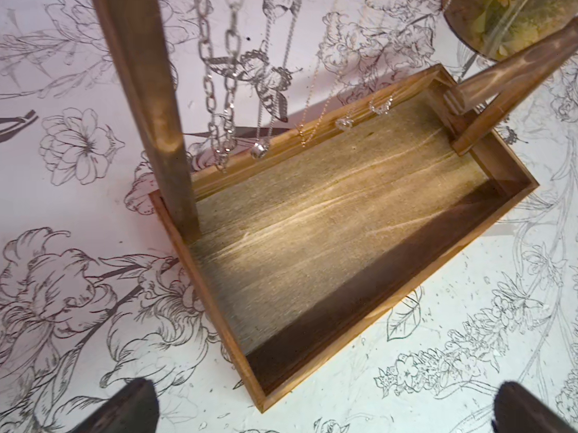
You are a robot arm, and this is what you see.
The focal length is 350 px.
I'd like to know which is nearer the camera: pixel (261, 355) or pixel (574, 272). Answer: Pixel (261, 355).
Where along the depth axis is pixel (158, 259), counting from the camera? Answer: About 26.7 cm.
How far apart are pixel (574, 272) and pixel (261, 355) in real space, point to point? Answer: About 31.3 cm.
